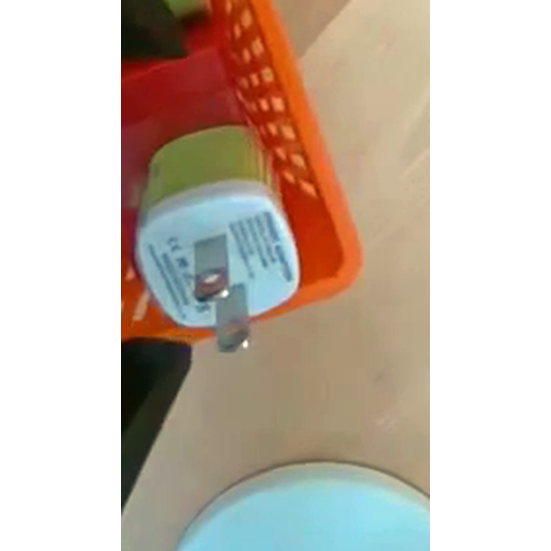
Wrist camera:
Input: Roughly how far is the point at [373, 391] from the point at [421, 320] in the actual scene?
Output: It comes to 28mm.
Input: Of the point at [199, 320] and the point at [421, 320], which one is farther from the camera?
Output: The point at [421, 320] is the farther one.
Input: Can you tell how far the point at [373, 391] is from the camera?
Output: Roughly 212mm from the viewpoint.
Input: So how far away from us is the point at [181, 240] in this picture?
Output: The point at [181, 240] sits about 123mm away.
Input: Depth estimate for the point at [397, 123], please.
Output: It's about 185mm away.
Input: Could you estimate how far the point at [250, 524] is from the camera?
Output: I'd estimate 214mm.
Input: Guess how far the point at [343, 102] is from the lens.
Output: It's about 183mm away.
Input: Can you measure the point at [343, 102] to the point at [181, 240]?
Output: About 84mm apart.
